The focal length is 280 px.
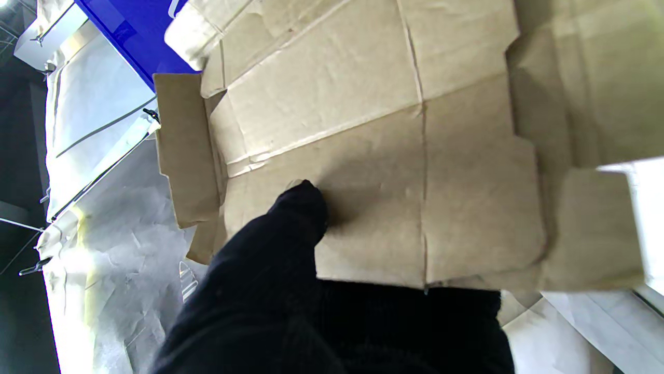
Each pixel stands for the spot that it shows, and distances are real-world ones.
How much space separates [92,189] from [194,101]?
1289mm

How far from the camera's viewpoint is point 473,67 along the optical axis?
7.9 centimetres

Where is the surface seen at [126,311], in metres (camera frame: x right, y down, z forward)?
(-0.577, 0.327, 0.815)

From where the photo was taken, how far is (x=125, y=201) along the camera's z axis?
3.355 feet

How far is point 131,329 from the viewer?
77.8 centimetres

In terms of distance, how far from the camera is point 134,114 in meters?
1.378

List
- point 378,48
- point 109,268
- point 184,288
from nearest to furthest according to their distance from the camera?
point 378,48, point 184,288, point 109,268

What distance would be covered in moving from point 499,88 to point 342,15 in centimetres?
6.3

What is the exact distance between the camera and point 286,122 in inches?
5.20

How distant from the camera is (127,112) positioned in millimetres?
1408

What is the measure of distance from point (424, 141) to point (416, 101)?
0.52 inches

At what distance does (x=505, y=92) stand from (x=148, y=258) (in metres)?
1.027

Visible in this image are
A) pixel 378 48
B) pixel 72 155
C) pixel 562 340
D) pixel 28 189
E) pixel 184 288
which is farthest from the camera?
pixel 28 189

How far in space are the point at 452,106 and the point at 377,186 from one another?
0.113ft

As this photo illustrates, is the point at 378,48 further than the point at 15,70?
No

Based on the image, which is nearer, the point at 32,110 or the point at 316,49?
the point at 316,49

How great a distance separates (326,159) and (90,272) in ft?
3.873

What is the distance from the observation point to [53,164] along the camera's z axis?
141.4cm

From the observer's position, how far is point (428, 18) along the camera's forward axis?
0.085 m

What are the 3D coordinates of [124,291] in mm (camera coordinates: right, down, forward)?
(-612, 282, 855)

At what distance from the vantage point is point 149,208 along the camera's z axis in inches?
37.66

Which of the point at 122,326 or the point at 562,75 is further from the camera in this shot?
the point at 122,326

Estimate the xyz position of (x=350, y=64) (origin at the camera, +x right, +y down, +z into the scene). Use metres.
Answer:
(0.009, -0.050, 0.106)
